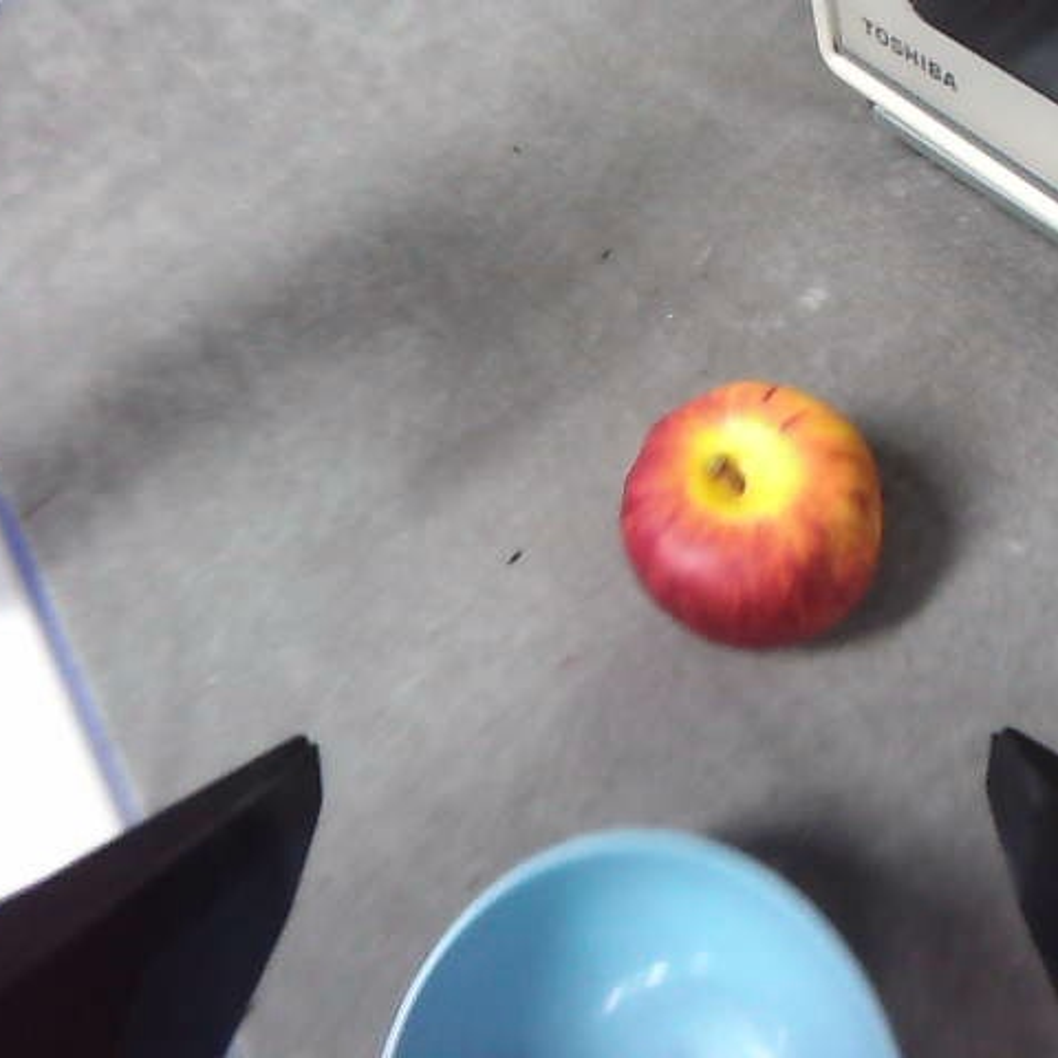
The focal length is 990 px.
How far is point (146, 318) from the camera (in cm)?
43.4
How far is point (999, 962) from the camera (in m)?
0.26
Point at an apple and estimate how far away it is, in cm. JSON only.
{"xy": [754, 512], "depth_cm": 25.5}
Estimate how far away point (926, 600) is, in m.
0.30
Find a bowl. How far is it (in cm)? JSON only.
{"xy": [642, 946], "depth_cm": 26.3}
